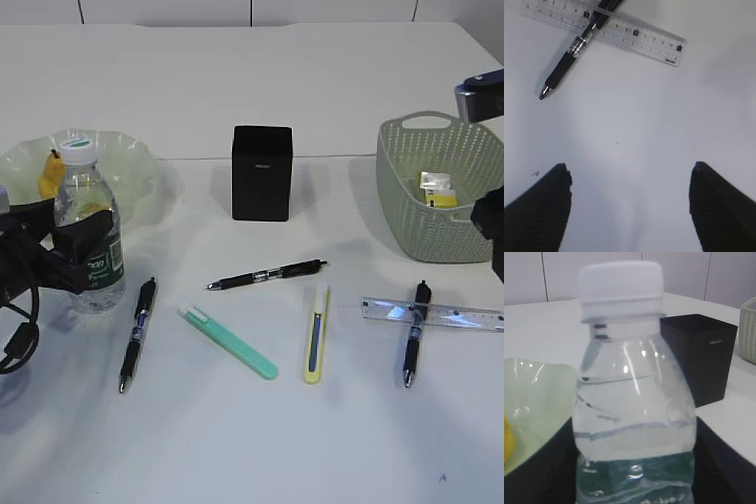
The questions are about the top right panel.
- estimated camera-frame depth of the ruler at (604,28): 25 centimeters
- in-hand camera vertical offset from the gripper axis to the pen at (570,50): 3 centimeters up
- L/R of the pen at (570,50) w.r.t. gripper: left
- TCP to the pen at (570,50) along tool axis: 15 centimeters
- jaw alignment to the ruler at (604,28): 2 centimeters left, 5 centimeters up
